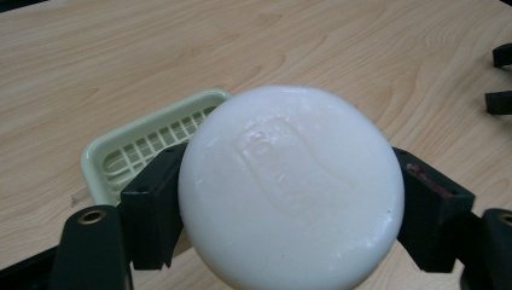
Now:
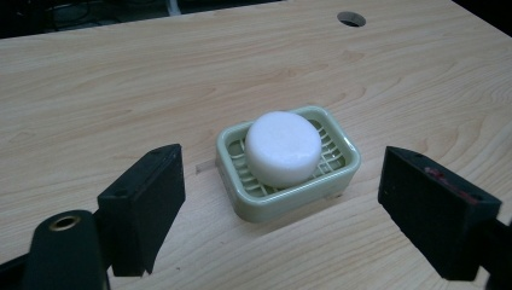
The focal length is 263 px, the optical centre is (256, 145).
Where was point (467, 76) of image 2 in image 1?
[399, 22]
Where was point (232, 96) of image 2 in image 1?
[120, 94]
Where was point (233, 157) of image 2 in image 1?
[111, 174]
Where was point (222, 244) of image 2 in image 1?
out of view
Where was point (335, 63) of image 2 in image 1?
[248, 31]
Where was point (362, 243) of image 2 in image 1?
hidden
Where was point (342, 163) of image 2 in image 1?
hidden
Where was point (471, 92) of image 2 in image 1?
[403, 40]
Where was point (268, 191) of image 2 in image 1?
hidden
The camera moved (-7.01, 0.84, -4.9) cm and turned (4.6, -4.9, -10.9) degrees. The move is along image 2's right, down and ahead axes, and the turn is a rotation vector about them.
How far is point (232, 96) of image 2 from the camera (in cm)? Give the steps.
Same point in image 1: (120, 94)
Lens distortion: small
Without the rotation = (120, 94) rotated by (-4.6, 4.9, 10.9) degrees = (158, 96)
Disparity in x = 158 − 232 = -74 px
Pixels from centre = 158 − 256 = -98 px
Depth = (focal length × move right − pixels from centre × move ahead) / disparity = (263 × (-7.01) − (-98) × (-4.9)) / (-74) = (-1843.63 − 480.2) / (-74) = -2323.83 / (-74) = 31.4 cm
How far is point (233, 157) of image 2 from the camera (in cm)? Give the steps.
Same point in image 1: (111, 174)
Lens distortion: small
Without the rotation = (111, 174) rotated by (-4.6, 4.9, 10.9) degrees = (133, 169)
Disparity in x = 133 − 233 = -100 px
Pixels from centre = 133 − 256 = -123 px
Depth = (focal length × move right − pixels from centre × move ahead) / disparity = (263 × (-7.01) − (-123) × (-4.9)) / (-100) = (-1843.63 − 602.7) / (-100) = -2446.33 / (-100) = 24.5 cm
